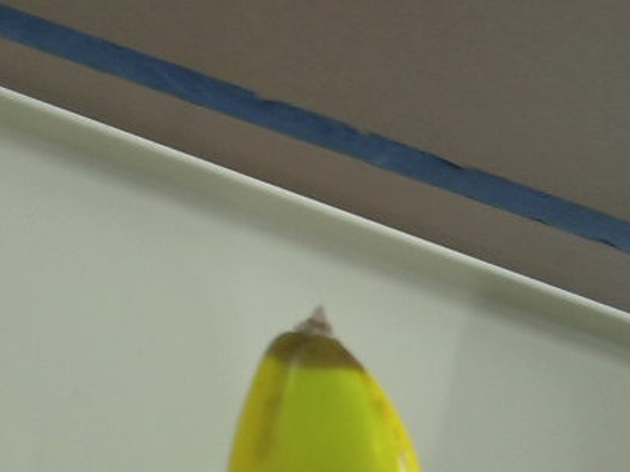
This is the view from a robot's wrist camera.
the surface at (286, 264) z distance from camera ... 21.7 cm
distance from the surface at (286, 264) to the surface at (473, 167) ... 6.8 cm
closest between the surface at (37, 332) and the surface at (473, 167) ... The surface at (37, 332)
the surface at (528, 354) distance from viewpoint ... 22.4 cm
lens-to-surface at (88, 187) distance ... 21.1 cm
camera depth of the surface at (8, 53) ... 21.5 cm
the surface at (289, 87) depth from viewpoint ... 22.8 cm
